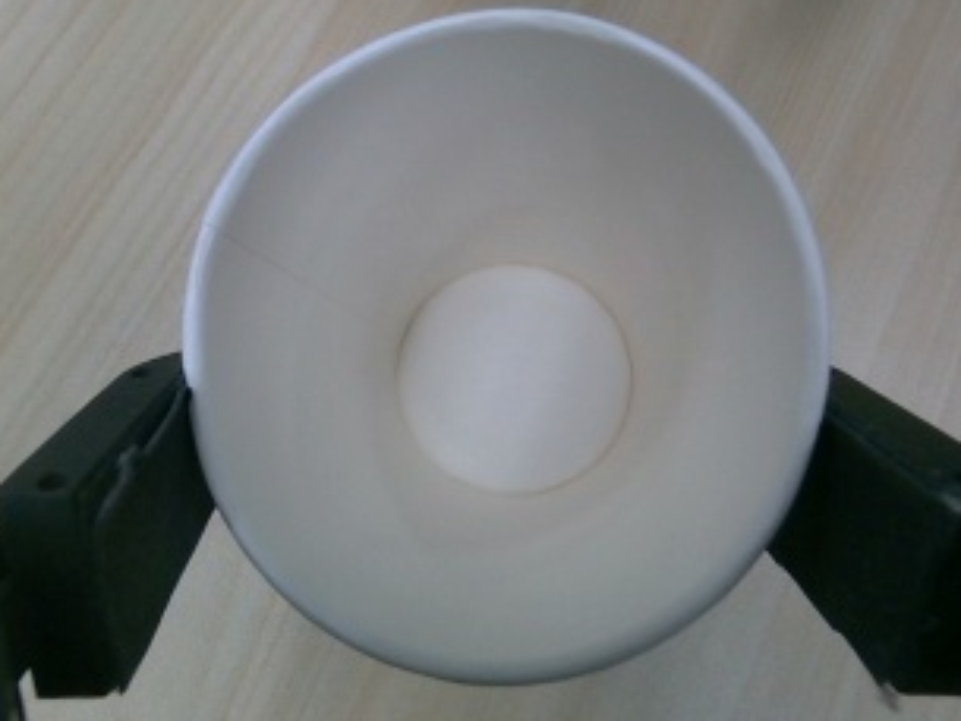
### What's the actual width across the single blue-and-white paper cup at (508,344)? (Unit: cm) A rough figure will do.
7

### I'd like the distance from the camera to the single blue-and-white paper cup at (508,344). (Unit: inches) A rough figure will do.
4

